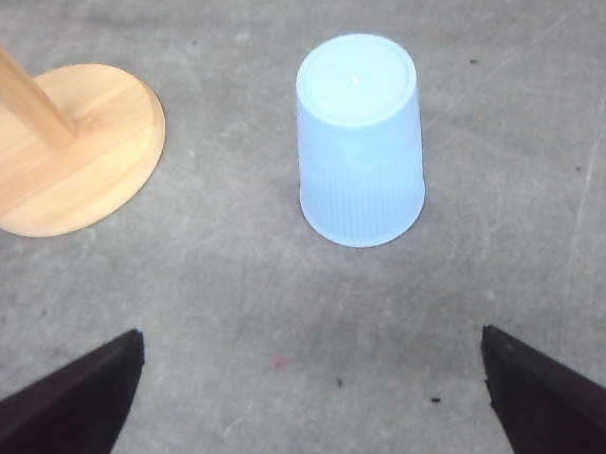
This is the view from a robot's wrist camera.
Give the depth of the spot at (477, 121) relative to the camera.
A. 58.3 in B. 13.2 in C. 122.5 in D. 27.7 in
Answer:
B
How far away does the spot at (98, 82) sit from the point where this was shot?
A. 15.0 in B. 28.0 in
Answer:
A
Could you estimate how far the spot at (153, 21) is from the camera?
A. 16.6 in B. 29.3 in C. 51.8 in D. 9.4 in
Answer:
A
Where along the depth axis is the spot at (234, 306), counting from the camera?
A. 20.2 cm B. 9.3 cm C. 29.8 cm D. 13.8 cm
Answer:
C
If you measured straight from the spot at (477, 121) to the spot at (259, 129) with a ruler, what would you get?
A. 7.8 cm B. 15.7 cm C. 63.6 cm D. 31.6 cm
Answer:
B
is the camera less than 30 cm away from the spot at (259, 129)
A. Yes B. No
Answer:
B
